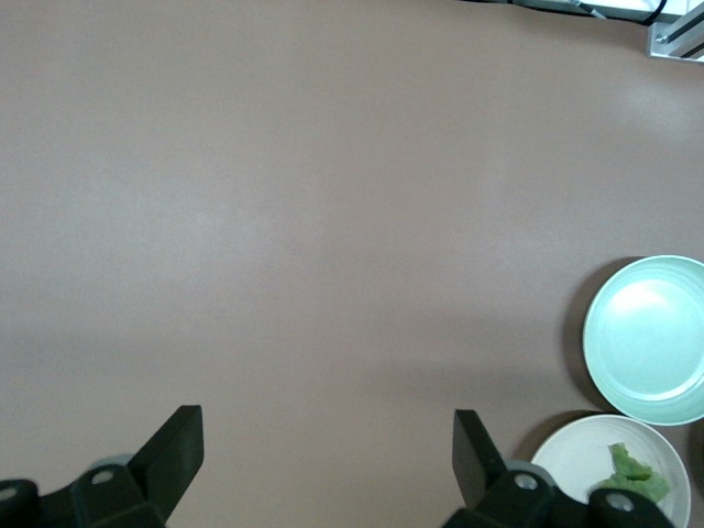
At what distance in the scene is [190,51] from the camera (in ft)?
1.617

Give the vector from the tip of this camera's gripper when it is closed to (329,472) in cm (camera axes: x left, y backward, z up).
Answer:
(2.0, -33.2, -17.6)

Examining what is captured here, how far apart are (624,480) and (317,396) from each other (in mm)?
373

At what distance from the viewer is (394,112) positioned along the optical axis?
502mm

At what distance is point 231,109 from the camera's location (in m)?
0.494

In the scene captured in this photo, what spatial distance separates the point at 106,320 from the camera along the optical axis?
48.7cm

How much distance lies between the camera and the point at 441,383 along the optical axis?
503 millimetres

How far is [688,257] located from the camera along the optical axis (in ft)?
1.607

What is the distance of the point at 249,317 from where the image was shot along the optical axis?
494 mm

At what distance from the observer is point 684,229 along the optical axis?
51.7 centimetres

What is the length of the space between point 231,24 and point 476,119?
12.18 inches

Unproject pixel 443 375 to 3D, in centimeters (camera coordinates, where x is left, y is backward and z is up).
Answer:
(-10.4, -50.3, -12.6)

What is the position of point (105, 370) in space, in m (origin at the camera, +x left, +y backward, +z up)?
(0.288, -0.487, -0.117)

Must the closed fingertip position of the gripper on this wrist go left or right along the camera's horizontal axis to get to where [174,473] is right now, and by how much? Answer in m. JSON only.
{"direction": "left", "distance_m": 0.045}

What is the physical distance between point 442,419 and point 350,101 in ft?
1.281

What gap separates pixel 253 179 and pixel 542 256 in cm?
35.5

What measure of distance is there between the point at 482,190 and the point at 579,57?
0.666ft

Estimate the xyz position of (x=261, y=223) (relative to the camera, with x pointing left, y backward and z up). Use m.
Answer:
(0.109, -0.495, 0.052)

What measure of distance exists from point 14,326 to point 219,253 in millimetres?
246

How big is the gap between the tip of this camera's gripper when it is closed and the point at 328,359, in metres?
0.336

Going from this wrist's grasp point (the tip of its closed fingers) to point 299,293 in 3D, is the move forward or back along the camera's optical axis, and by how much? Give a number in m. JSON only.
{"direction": "forward", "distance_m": 0.332}

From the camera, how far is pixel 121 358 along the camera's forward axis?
0.488 meters
